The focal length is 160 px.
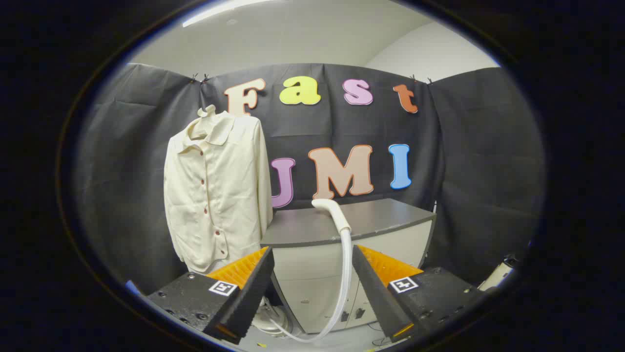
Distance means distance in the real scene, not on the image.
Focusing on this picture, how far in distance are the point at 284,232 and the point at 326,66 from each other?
3.539 feet

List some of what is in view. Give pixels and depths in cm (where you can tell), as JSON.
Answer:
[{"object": "grey cabinet", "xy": [374, 220]}, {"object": "shirt", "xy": [215, 195], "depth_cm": 41.0}]

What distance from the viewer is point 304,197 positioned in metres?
0.831

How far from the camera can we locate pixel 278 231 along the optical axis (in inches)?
17.26

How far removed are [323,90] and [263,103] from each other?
14.07 inches

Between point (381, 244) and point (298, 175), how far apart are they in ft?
1.829

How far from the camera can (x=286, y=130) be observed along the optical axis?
2.555 ft

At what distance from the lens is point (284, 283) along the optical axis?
1.247 ft

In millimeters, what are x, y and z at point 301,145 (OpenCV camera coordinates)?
(-83, -202, 796)

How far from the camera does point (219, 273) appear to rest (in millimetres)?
75

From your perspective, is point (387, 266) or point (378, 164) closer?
point (387, 266)

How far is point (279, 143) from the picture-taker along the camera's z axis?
782 millimetres

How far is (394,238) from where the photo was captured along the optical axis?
0.412m

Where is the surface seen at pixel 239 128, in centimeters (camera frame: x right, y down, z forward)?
(-24.3, -18.5, 42.9)

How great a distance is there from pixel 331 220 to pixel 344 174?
0.385 meters

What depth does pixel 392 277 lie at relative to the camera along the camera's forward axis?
0.247 feet

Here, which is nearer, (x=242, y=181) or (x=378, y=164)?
(x=242, y=181)
